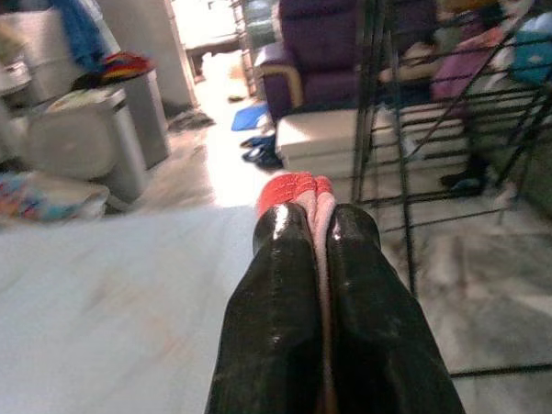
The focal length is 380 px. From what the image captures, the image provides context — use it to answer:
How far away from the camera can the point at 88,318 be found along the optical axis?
0.27 metres

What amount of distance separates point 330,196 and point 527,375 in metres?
1.08

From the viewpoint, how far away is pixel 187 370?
0.724 ft

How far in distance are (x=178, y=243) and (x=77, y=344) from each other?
109 millimetres

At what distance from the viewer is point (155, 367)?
0.23m

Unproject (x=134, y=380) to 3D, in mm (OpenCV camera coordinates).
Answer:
(-82, 101, 220)

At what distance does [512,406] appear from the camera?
844mm

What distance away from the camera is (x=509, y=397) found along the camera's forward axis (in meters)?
0.86

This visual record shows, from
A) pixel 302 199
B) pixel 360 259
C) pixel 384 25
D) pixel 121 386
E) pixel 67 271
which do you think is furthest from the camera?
pixel 384 25

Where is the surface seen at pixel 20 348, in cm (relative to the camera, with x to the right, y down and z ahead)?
(-17.0, 9.4, 25.4)

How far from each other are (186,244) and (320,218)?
0.26m

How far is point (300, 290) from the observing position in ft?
0.21

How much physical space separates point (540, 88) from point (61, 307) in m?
1.36

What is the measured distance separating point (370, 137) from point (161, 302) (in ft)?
3.55

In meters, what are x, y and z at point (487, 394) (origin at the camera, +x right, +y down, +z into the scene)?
(0.497, 0.442, 0.871)

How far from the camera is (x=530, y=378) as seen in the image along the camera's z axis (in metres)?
0.89

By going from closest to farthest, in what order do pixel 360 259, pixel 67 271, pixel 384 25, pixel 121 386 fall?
pixel 360 259 → pixel 121 386 → pixel 67 271 → pixel 384 25

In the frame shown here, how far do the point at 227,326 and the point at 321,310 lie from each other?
1.6 cm

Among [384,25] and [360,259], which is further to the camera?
[384,25]

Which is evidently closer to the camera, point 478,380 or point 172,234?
point 172,234

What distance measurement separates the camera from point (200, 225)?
0.35 meters

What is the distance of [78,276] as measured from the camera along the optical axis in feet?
1.02

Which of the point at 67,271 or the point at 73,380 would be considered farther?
the point at 67,271
